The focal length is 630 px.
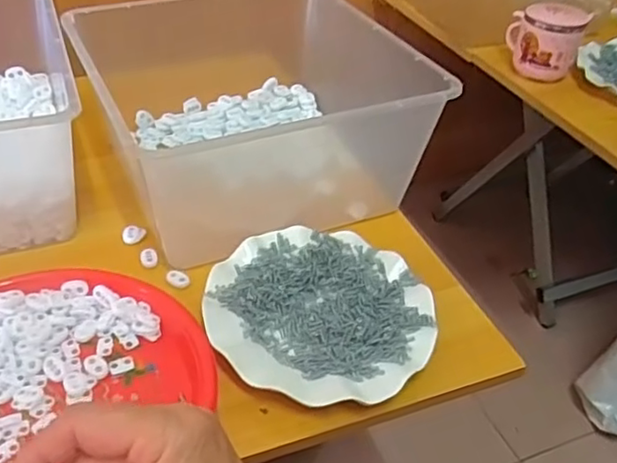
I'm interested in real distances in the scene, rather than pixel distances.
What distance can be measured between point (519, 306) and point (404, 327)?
795 millimetres

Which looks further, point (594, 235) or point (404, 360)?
point (594, 235)

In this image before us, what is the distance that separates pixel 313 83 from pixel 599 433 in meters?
0.71

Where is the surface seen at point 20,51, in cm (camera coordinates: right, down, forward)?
(-31.8, -19.8, 68.1)

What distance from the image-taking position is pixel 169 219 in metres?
0.59

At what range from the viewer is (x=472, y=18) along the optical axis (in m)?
0.91

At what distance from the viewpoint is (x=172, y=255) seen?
22.20 inches

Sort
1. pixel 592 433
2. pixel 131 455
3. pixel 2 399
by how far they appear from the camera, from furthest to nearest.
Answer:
1. pixel 592 433
2. pixel 2 399
3. pixel 131 455

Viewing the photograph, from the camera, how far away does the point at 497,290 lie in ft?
4.21

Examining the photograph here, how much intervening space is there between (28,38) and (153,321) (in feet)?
1.25

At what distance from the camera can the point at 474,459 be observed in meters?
0.99

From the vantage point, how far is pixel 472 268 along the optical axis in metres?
1.35

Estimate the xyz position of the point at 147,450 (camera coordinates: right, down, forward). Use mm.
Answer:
(-64, 87, 248)

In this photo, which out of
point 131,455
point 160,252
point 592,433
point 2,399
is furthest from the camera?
point 592,433

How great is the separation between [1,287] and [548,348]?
3.209ft

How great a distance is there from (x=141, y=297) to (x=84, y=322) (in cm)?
4.9

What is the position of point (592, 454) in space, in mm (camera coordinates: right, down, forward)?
(439, 345, 1000)

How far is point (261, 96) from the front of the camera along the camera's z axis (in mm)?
744

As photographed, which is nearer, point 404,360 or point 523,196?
point 404,360

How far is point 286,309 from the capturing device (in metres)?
0.52

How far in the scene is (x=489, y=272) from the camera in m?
1.31

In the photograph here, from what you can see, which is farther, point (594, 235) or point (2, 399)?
point (594, 235)

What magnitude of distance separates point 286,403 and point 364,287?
13.3 centimetres
